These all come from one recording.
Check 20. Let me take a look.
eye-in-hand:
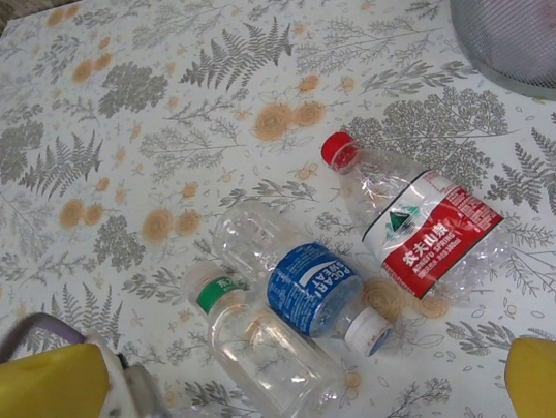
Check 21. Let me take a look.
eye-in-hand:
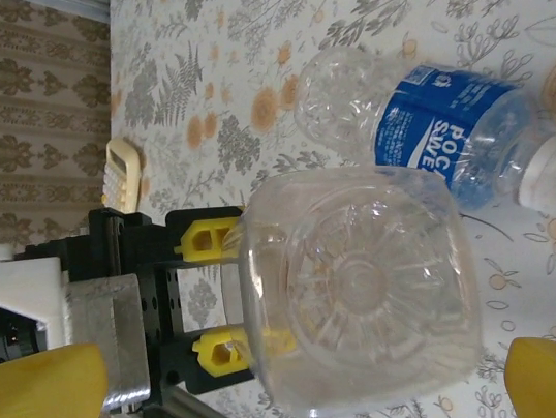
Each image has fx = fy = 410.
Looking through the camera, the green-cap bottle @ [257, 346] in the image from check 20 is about 0.299 m away.
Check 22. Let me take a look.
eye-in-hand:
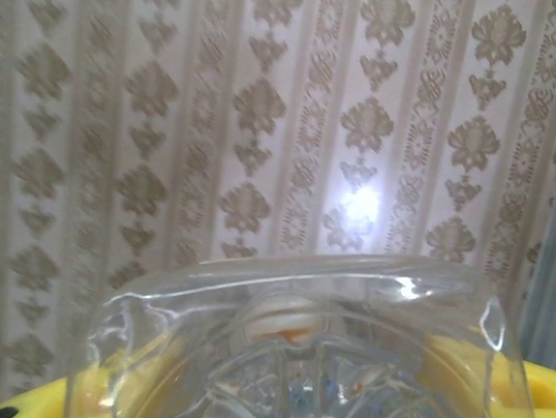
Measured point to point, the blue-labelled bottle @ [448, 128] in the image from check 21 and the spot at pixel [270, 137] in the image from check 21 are 0.221 m apart.
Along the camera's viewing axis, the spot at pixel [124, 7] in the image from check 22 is 0.512 m out.
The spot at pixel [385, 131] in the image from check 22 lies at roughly 0.516 m from the camera.
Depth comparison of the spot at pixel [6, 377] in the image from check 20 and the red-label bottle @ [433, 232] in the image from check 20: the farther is the red-label bottle @ [433, 232] in the image from check 20.
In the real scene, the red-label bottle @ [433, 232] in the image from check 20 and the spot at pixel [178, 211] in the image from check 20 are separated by 0.277 m, point to point.
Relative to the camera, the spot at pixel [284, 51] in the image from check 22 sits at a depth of 0.507 m.
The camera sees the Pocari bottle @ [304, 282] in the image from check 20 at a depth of 0.292 m.
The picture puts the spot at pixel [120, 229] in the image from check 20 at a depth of 0.483 m.
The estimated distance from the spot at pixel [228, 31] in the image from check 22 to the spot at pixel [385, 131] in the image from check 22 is 0.236 m.
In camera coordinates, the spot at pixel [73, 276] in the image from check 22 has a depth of 0.583 m.
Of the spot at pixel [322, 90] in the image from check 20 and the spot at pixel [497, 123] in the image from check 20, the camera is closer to the spot at pixel [497, 123] in the image from check 20.
